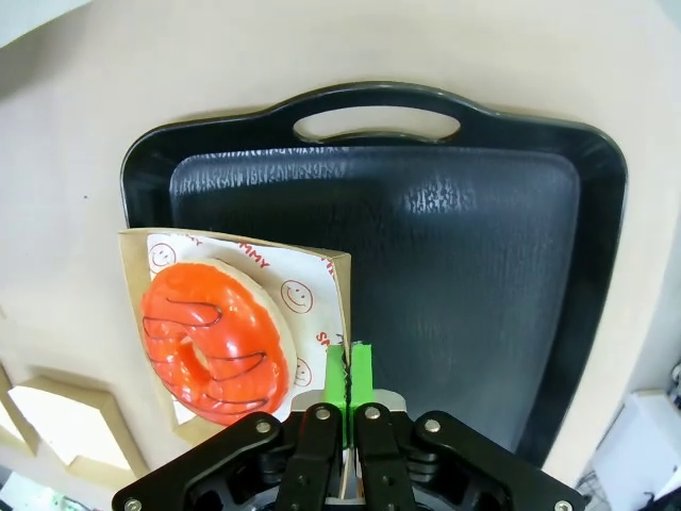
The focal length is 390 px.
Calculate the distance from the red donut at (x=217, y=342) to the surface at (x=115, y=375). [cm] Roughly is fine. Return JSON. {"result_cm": 21}
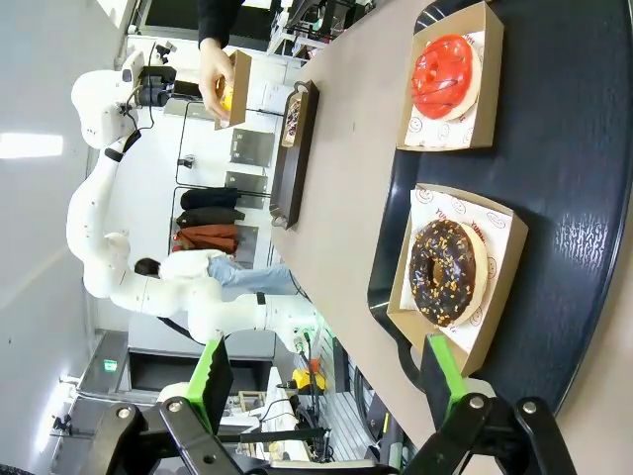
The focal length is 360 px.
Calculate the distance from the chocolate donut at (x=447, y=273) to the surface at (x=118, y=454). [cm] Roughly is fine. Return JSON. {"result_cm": 26}
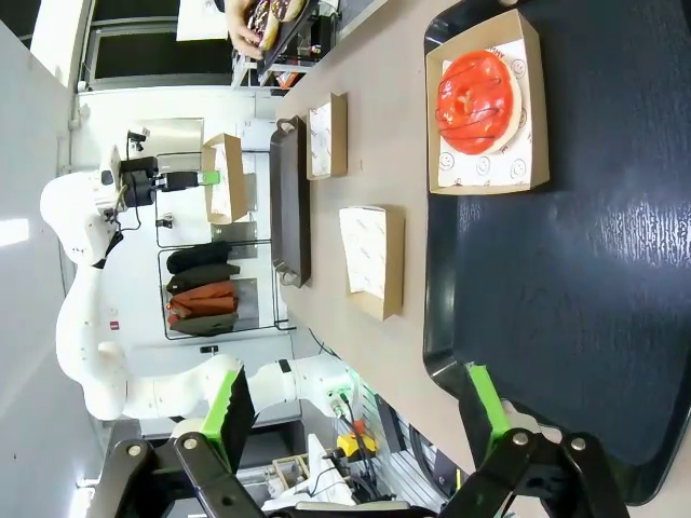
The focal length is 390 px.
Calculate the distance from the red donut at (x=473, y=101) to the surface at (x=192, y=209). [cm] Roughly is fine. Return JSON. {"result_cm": 396}
